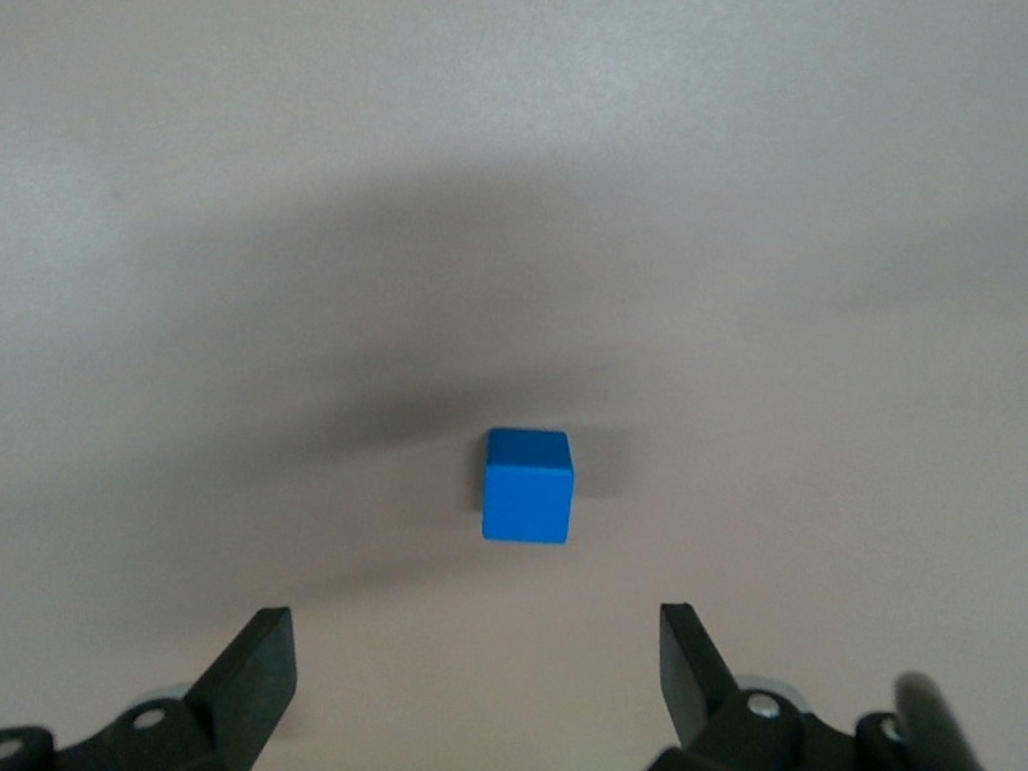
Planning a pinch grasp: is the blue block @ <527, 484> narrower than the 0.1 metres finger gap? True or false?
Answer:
true
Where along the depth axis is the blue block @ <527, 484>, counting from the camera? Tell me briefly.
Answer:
0.349 metres from the camera.
